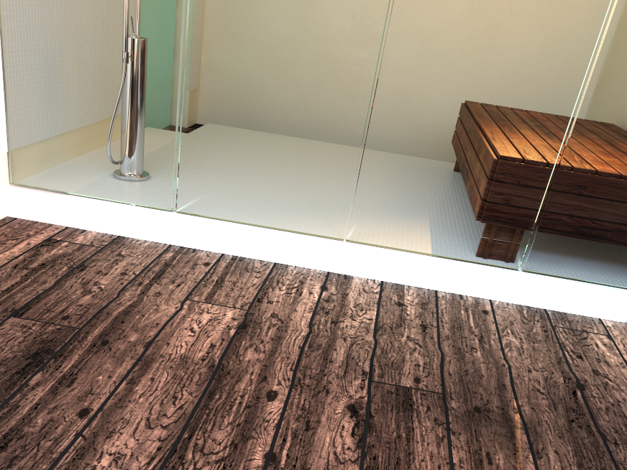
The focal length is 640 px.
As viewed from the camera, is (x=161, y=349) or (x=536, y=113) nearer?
(x=161, y=349)

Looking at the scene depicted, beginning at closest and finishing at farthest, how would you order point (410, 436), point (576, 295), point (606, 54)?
point (410, 436)
point (606, 54)
point (576, 295)

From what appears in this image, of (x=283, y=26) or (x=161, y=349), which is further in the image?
(x=283, y=26)

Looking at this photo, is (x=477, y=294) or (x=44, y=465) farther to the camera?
(x=477, y=294)

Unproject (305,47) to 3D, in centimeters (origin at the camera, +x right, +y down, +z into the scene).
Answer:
(-2, -64, 224)

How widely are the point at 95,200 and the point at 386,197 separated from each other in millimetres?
1145

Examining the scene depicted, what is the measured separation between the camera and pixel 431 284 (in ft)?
8.07

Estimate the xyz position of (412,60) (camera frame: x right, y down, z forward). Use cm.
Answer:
(34, -59, 220)

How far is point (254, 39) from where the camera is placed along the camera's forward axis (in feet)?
7.39

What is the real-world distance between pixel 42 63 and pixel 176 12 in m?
0.55

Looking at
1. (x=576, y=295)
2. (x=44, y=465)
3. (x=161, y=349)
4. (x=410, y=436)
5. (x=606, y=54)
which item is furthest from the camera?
(x=576, y=295)

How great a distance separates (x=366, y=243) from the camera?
246 cm

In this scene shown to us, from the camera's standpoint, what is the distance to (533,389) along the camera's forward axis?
186cm

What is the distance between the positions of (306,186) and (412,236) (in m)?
0.44

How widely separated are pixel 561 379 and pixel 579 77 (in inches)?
39.5

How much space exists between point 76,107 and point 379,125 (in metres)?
1.13

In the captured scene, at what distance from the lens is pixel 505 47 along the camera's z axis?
7.04 ft

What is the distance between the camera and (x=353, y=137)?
91.2 inches

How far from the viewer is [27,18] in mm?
2338

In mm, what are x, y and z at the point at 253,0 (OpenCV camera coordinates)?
(-202, -791, 2213)

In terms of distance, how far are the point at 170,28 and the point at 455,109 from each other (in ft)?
3.38

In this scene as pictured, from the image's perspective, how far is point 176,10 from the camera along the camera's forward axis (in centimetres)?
226

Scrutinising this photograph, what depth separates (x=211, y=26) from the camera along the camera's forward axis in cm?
226
